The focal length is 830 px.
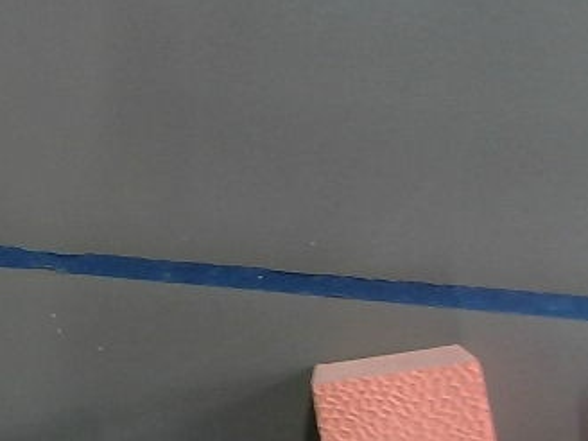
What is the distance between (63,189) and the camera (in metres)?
0.37

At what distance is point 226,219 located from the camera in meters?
0.36

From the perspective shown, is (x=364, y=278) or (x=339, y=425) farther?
(x=364, y=278)

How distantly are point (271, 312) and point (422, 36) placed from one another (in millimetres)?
136

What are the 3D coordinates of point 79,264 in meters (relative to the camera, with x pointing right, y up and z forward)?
(-0.096, -0.020, 0.366)

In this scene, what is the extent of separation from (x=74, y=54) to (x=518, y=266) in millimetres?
216

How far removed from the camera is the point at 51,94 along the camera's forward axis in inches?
14.58

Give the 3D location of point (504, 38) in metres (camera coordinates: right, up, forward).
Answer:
(0.089, 0.077, 0.359)

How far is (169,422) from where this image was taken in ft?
1.19

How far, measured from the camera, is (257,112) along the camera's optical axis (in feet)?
1.20

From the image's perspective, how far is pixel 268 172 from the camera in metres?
0.36

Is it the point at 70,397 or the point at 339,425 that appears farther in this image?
the point at 70,397

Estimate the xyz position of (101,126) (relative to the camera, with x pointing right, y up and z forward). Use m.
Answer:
(-0.087, 0.043, 0.368)

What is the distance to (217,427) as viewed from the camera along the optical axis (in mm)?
360

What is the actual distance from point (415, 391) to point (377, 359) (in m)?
0.05

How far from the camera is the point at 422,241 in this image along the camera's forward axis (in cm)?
35.7

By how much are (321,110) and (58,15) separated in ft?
0.42

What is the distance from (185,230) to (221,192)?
0.02 meters

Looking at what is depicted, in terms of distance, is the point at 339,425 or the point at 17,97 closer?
the point at 339,425

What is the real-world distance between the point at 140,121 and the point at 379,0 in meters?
0.12

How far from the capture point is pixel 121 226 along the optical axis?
1.201 ft
